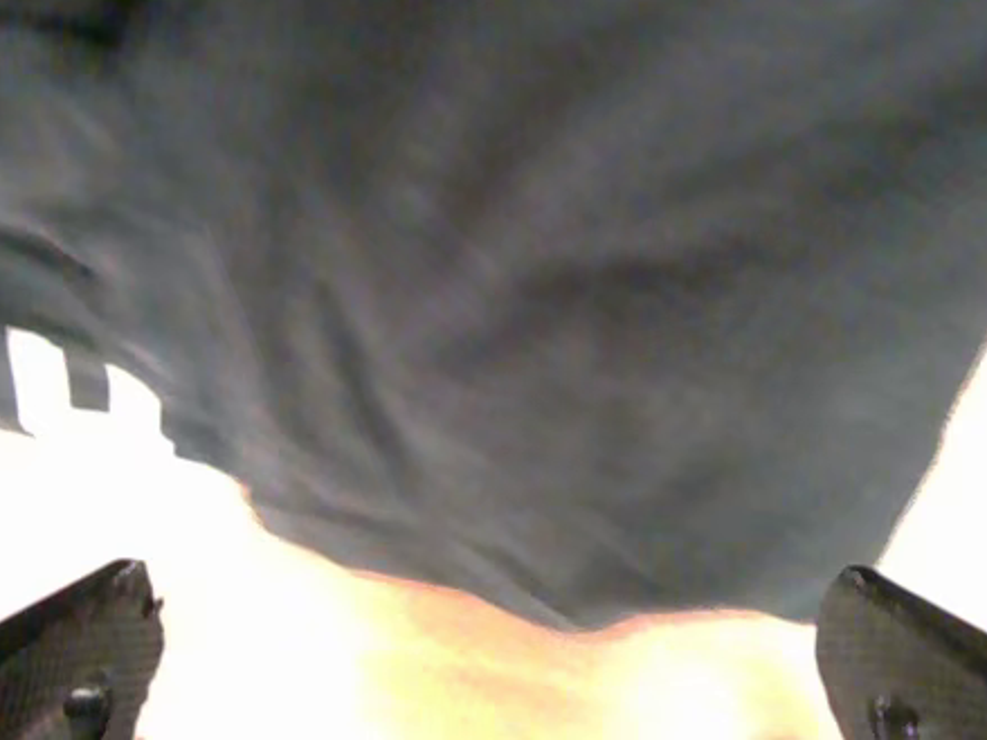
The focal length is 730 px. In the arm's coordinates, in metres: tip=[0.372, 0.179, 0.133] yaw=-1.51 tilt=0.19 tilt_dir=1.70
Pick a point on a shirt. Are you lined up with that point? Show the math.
Shirt: at (560, 268)
Going straight down, the gripper lands at: (580, 250)
Gap right in the picture ≈ -0.005 m
Gap up in the picture ≈ -0.007 m
Picture right, in the arm's axes = (cos(yaw), sin(yaw)) = (cos(-1.51), sin(-1.51)) = (0.061, -0.998)
Picture up, in the arm's axes = (-sin(yaw), cos(yaw)) = (0.998, 0.061)
Move = gap right × picture right + gap up × picture up = -0.005 × (0.061, -0.998) + (-0.007) × (0.998, 0.061) = (-0.007, 0.005) m
New position = tip + move = (0.372, 0.179) + (-0.007, 0.005) = (0.365, 0.184) m
Length of the move = √((-0.007)² + 0.005²) = 0.009 m
Lined up (within 0.02 m)? 0.009 < 0.02, so yes
